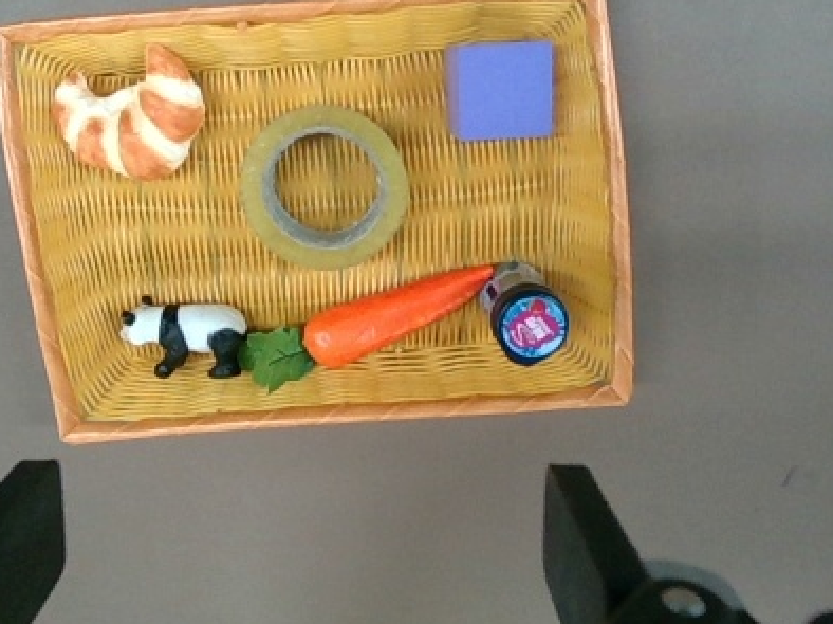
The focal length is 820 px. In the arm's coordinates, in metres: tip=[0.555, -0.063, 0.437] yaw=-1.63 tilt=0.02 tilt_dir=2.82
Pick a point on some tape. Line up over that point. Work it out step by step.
Tape: pixel (318, 248)
Where the gripper would land: (346, 223)
Gap right in the image ≈ -0.018 m
Gap up in the image ≈ -0.010 m
Image right, in the arm's axes = (cos(yaw), sin(yaw)) = (cos(-1.63), sin(-1.63)) = (-0.059, -0.998)
Image up, in the arm's axes = (-sin(yaw), cos(yaw)) = (0.998, -0.059)
Move = gap right · image right + gap up · image up = -0.018 · (-0.059, -0.998) + (-0.010) · (0.998, -0.059) = (-0.009, 0.019) m
Goal = tip + move = (0.555, -0.063) + (-0.009, 0.019) = (0.546, -0.044) m
Distance to move = √((-0.009)² + 0.019²) = 0.021 m
Already lined up (within 0.02 m)? 0.021 ≥ 0.02, so no
